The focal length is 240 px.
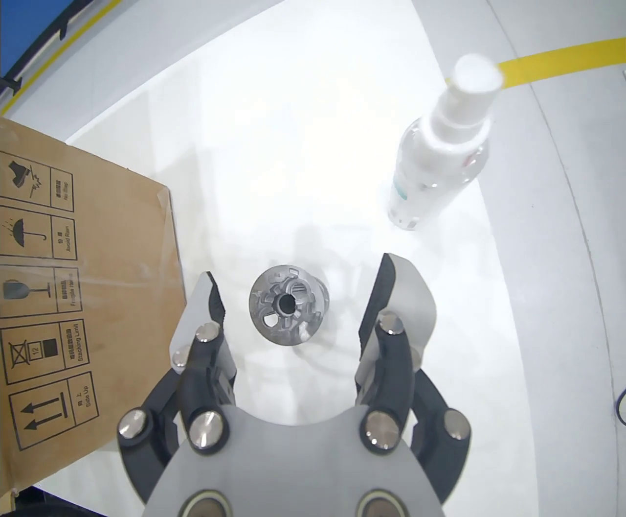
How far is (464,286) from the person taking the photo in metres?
0.19

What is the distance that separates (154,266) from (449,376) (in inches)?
11.32

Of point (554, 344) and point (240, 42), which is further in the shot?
point (554, 344)

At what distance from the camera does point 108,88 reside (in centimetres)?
124.5

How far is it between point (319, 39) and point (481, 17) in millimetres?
993

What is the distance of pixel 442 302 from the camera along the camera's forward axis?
0.626 feet

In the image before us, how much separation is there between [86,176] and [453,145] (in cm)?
26.3

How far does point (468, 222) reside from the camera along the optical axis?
0.19 metres

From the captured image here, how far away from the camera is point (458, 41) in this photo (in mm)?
737

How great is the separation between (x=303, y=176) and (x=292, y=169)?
0.01 metres

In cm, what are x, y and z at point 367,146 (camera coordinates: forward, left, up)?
(21.2, -5.6, 10.1)

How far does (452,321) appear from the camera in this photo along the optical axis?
188 mm

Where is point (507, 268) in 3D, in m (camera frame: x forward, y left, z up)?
(0.651, -0.576, -0.030)

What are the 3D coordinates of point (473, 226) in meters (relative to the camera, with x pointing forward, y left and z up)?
(0.186, -0.135, 0.025)

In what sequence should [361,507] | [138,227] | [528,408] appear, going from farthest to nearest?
[138,227] > [528,408] > [361,507]

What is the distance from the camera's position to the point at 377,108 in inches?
8.27

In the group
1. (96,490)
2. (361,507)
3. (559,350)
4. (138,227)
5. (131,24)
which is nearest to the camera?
(361,507)

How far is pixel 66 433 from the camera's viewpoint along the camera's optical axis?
0.465 feet

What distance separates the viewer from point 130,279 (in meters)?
0.21

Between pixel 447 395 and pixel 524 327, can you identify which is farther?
pixel 524 327

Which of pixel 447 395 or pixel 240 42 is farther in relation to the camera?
pixel 240 42

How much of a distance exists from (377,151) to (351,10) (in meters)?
0.16

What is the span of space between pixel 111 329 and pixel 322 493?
0.21 metres
